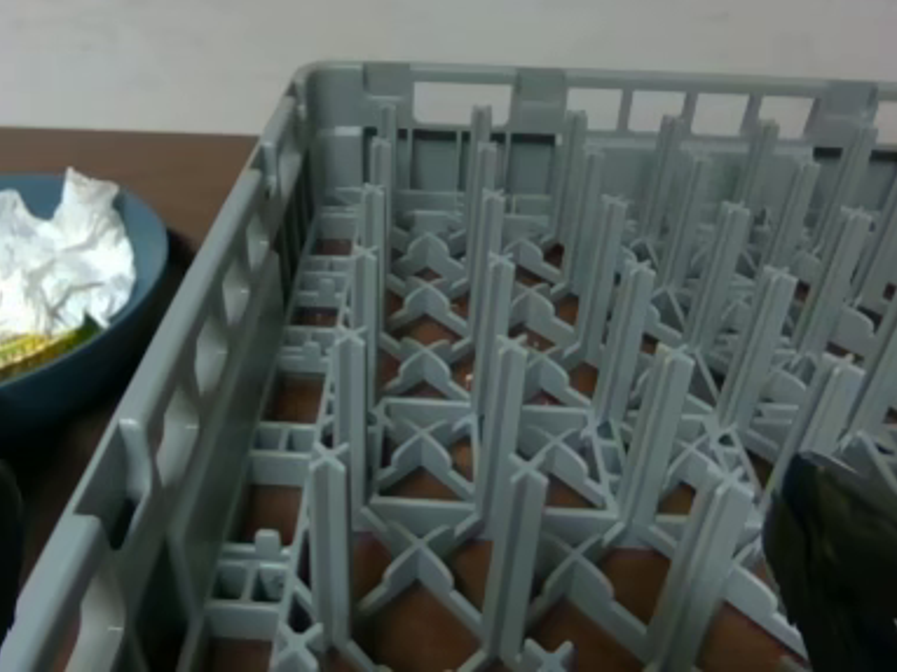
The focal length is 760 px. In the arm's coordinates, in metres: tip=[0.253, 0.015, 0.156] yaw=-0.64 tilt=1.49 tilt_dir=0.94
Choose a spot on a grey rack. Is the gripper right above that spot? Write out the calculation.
Grey rack: at (535, 312)
Going straight down, the gripper lands: below the picture
Offset right in the picture ≈ 0.073 m
Offset up in the picture ≈ 0.259 m
Picture right, in the arm's axes = (cos(yaw), sin(yaw)) = (cos(-0.64), sin(-0.64)) = (0.802, -0.597)
Picture up, in the arm's axes = (-sin(yaw), cos(yaw)) = (0.597, 0.802)
Move = offset right × picture right + offset up × picture up = 0.073 × (0.802, -0.597) + 0.259 × (0.597, 0.802) = (0.213, 0.164) m
New position = tip + move = (0.253, 0.015) + (0.213, 0.164) = (0.466, 0.179) m
Length of the move = √(0.213² + 0.164²) = 0.269 m
Lined up (within 0.02 m)? 0.269 ≥ 0.02, so no
